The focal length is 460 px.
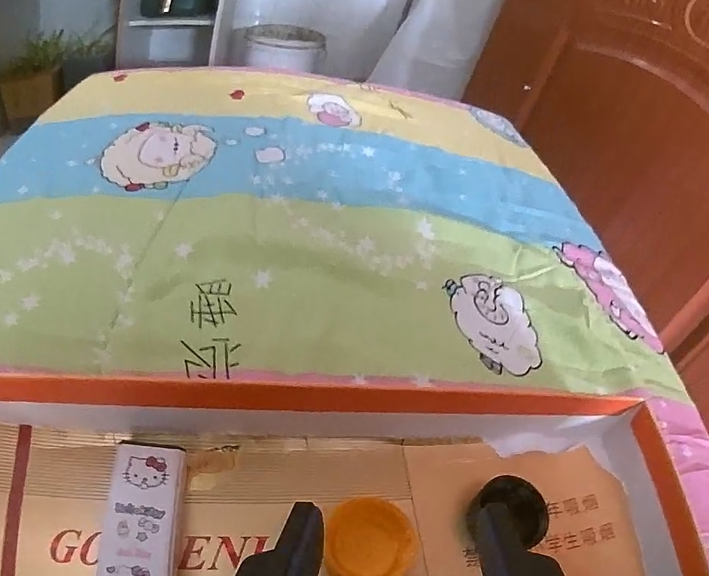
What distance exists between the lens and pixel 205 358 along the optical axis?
185mm

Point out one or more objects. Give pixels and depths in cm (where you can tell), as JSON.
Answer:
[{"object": "white Hello Kitty box", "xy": [145, 542], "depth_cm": 11.4}, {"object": "yellow-orange cap", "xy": [369, 542], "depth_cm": 13.3}, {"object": "black cap", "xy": [510, 504]}, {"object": "shallow orange-rimmed box", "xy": [277, 399], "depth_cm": 14.8}]

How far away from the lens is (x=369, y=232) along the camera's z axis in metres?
0.275

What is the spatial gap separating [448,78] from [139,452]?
138.4cm

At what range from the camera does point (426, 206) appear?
1.029 feet

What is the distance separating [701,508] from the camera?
17.8 centimetres

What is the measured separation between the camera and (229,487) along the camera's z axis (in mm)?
146

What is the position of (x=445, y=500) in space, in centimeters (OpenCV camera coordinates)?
(3.4, 7.9, 15.8)

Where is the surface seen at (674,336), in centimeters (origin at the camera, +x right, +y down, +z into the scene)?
(42.4, 4.4, 51.3)

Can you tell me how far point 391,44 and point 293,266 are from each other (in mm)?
1356

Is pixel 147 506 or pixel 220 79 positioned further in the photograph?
pixel 220 79

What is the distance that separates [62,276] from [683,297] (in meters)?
0.645

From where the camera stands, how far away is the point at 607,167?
60.7cm

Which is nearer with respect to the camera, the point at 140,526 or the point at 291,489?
the point at 140,526

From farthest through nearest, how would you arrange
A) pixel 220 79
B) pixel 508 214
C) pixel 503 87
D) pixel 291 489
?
pixel 503 87, pixel 220 79, pixel 508 214, pixel 291 489

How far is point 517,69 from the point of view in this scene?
0.759 m

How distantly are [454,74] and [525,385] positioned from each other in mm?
1281

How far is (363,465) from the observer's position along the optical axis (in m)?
0.163
